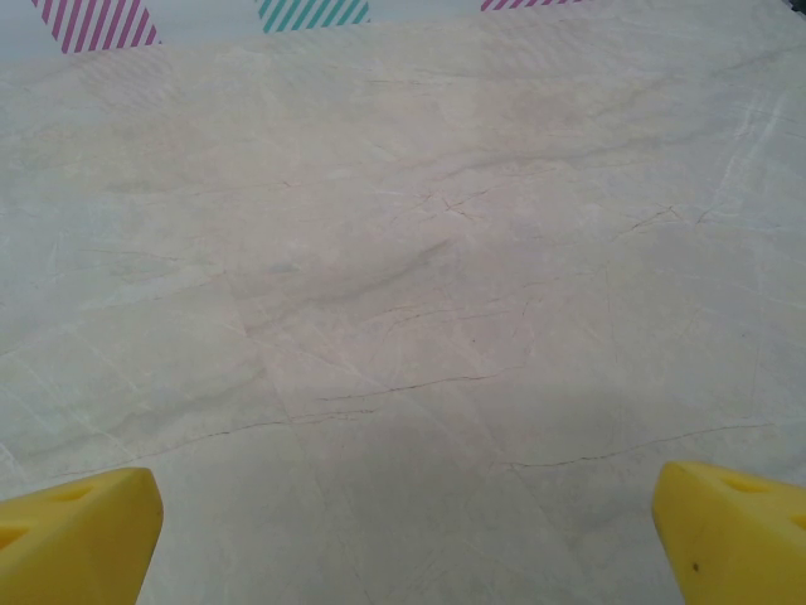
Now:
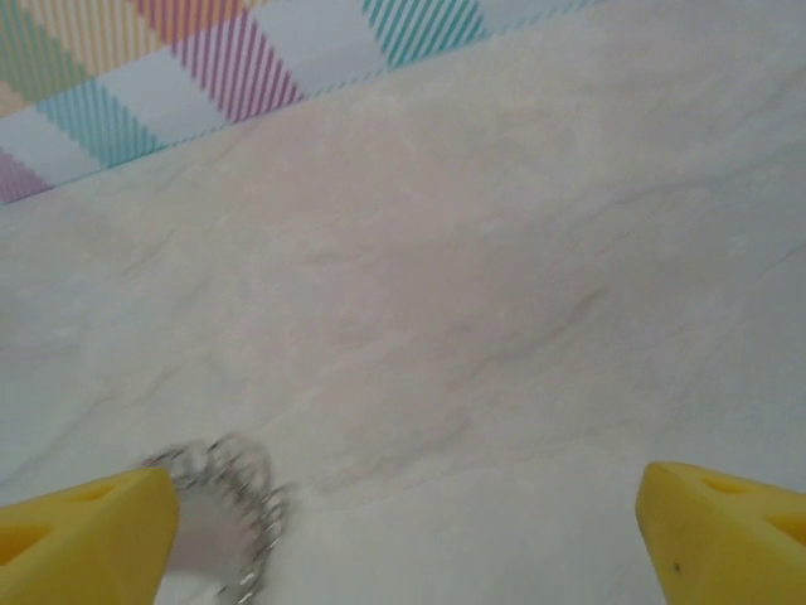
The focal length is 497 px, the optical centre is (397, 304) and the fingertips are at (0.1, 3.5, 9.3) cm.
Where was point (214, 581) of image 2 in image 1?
out of view
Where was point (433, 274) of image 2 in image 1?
[262, 211]
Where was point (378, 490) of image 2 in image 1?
[113, 455]
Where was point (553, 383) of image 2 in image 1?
[379, 331]
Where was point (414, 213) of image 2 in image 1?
[255, 153]
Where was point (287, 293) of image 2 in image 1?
[70, 217]
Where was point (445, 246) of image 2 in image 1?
[282, 186]
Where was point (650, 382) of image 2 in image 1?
[489, 338]
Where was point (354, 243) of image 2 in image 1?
[174, 175]
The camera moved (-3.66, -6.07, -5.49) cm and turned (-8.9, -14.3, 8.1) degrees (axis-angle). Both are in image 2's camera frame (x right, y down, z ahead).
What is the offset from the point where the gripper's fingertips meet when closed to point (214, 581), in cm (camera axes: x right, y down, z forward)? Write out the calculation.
Match in image 1: out of view, so can't triangulate
Depth: about 26.2 cm
Right of the camera: about -9.7 cm
Down from the camera: about 14.8 cm
Offset = (right, down, depth) - fingertips = (-9.7, 14.8, 26.2) - (0.1, 3.5, 9.3) = (-9.8, 11.3, 16.9) cm
Would the fingertips close on that exact spot? no
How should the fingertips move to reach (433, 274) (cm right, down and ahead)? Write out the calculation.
Match in image 1: (262, 211)
Lens distortion: small
Corrected for the turn = (262, 211) rotated by (8.9, 14.3, -8.1) degrees = (369, 145)
Disparity in y = 145 - 274 = -129 px
Pixels from centre = 145 - 304 = -159 px
Depth = (focal length * move down - pixels from centre * move ahead) / disparity = (497 * (-6.07) - (-159) * (-5.49)) / (-129) = (-3016.79 - 872.91) / (-129) = -3889.7 / (-129) = 30.2 cm
Right of the camera = (x - centre x) * depth / focal length = (433 - 397) * 30.2 / 497 = 2.2 cm
Down from the camera = (y - centre y) * depth / focal length = (274 - 304) * 30.2 / 497 = -1.8 cm
Offset = (right, down, depth) - fingertips = (2.2, -1.8, 30.2) - (0.1, 3.5, 9.3) = (2.1, -5.3, 20.9) cm
Would the fingertips close on that exact spot? no
